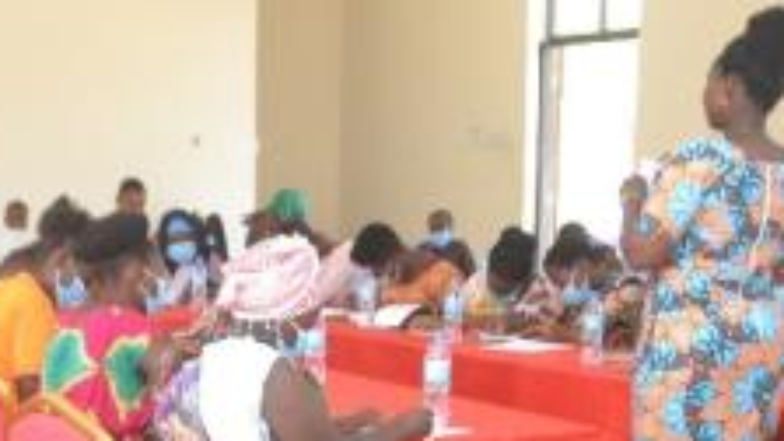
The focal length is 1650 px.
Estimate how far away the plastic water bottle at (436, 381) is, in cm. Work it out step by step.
Opposite edges: (437, 328), (436, 434)
Real size ≈ 25.3 cm
Apparent size = sqrt((437 - 436)^2 + (434 - 328)^2) = 106 px
Distance = focal length * real size / apparent size = 1650 * 25.3 / 106 = 393.8 cm
